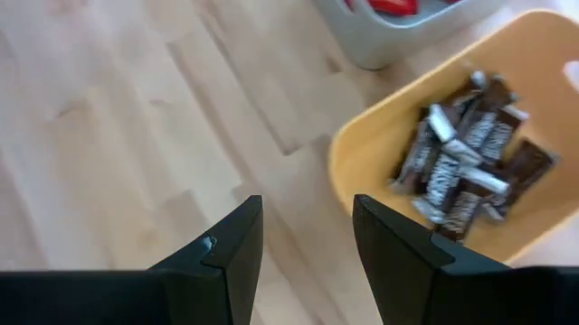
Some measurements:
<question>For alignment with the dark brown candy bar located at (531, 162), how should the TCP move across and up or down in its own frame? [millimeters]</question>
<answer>Right 197 millimeters / down 33 millimeters</answer>
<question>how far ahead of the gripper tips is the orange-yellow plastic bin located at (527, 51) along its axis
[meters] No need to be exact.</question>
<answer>Roughly 0.15 meters</answer>
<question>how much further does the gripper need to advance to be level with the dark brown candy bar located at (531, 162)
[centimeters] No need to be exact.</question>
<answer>Roughly 14 centimeters</answer>
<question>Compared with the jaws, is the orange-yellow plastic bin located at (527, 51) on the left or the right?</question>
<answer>Right</answer>
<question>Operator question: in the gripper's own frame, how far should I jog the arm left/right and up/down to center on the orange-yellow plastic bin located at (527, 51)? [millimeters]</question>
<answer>Right 175 millimeters / up 56 millimeters</answer>
